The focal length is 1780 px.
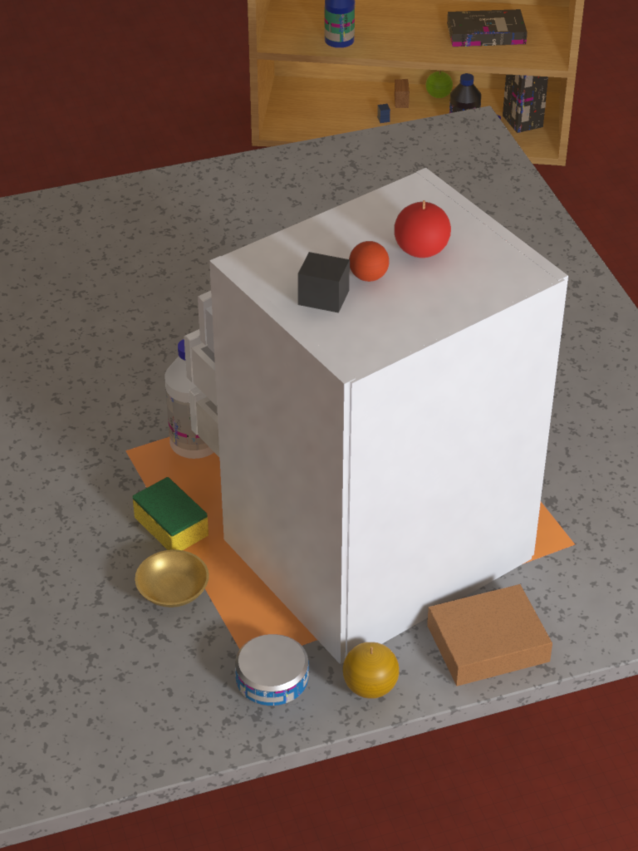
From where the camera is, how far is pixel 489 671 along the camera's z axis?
2.072 metres

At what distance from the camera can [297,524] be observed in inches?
80.01

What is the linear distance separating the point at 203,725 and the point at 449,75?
7.890 feet

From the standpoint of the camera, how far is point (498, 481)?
6.782 feet

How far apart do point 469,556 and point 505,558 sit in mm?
72

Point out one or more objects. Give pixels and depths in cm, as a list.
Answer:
- box (488, 634): 208.4 cm
- ball (369, 261): 188.2 cm

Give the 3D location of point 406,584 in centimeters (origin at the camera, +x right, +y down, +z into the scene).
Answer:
(10.2, 18.6, 207.6)

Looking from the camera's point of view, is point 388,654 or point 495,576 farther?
point 495,576

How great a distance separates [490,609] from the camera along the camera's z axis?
2.112 metres

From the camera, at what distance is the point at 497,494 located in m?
2.082

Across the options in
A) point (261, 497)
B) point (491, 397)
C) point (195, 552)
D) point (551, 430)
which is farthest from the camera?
point (551, 430)

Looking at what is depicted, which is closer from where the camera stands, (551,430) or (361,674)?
(361,674)

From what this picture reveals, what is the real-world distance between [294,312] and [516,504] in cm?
41.8

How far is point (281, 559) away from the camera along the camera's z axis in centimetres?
211.5

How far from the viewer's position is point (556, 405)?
95.46 inches

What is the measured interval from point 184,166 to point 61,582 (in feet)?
2.921

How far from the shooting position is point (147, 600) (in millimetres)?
2169

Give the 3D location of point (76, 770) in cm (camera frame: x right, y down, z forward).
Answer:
(-27.1, 38.5, 198.5)
